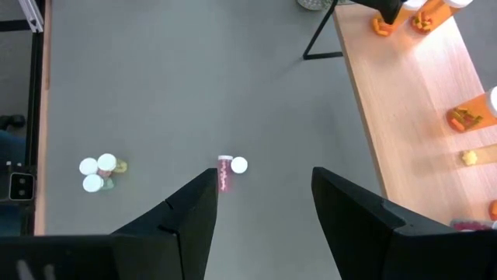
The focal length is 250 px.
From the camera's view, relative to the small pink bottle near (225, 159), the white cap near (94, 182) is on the left.
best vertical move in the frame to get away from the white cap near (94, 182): up
